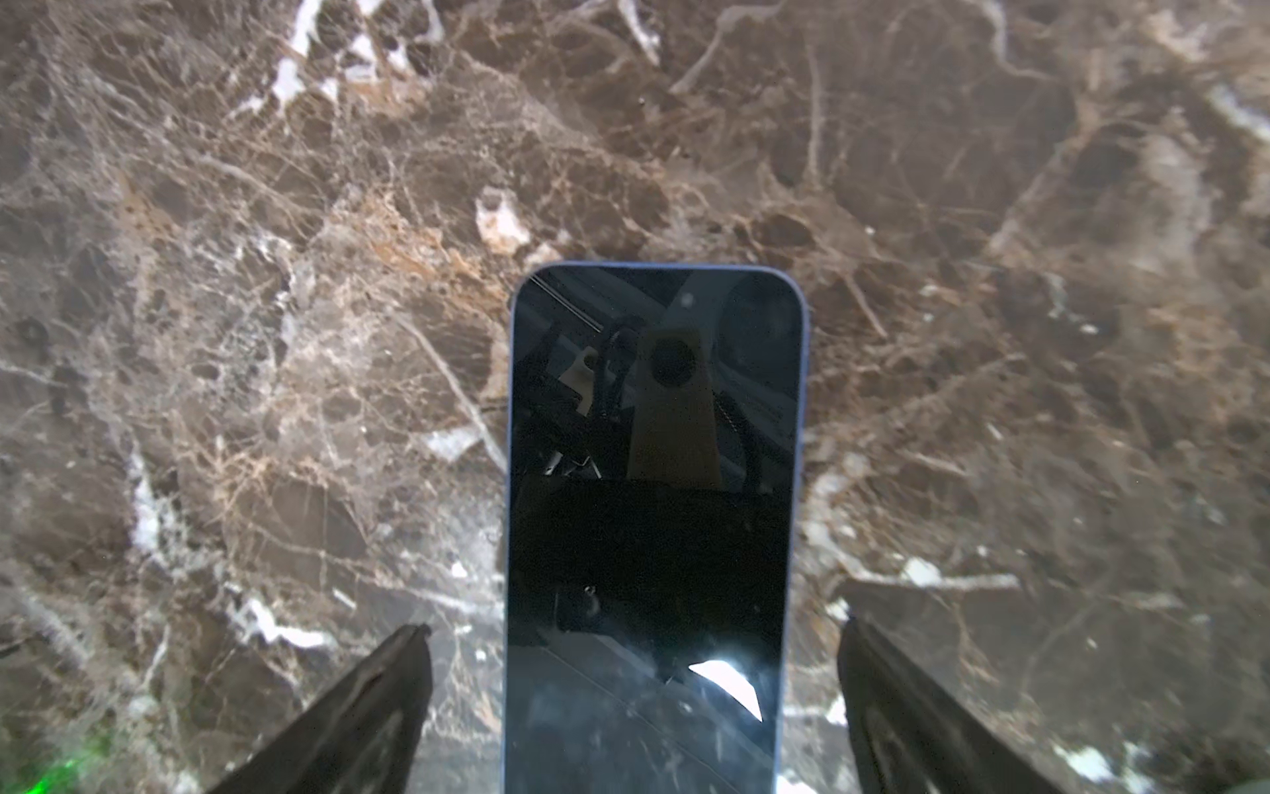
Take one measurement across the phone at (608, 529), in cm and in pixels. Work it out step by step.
Actual size ≈ 7.3 cm
Opposite edges: (509, 527), (790, 533)
Size in pixels = √((790 - 509)² + (533 - 527)²) = 281 px
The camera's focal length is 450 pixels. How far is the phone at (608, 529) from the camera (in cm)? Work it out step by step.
Depth = focal length · actual size / size in pixels = 450 · 7.3 / 281 = 11.7 cm
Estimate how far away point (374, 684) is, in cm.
7.6
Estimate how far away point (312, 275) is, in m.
0.12
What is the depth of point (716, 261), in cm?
11.4
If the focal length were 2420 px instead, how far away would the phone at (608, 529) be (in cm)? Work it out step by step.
Depth = focal length · actual size / size in pixels = 2420 · 7.3 / 281 = 62.9 cm
